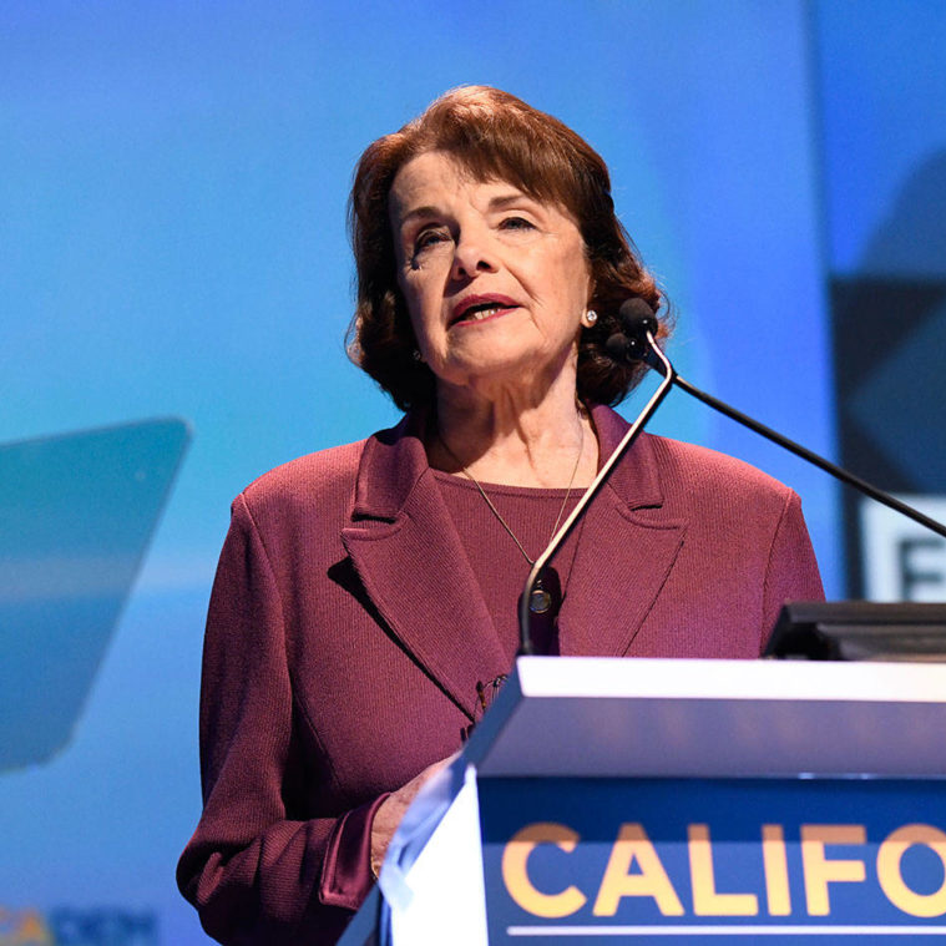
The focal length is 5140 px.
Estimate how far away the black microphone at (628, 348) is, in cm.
361.0
